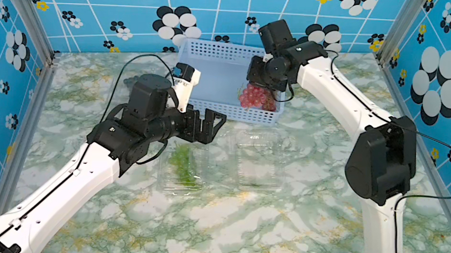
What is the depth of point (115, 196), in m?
0.91
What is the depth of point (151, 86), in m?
0.58
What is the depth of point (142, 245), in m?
0.84
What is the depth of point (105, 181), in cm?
52.8
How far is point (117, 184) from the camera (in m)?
0.93
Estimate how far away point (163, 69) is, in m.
1.20
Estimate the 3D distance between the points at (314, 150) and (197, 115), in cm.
48.5
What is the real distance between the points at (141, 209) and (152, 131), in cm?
36.1
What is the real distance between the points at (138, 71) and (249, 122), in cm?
41.7
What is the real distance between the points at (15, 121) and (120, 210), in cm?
45.2
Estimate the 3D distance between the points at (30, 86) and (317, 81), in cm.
93.5
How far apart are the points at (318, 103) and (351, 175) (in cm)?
53.0
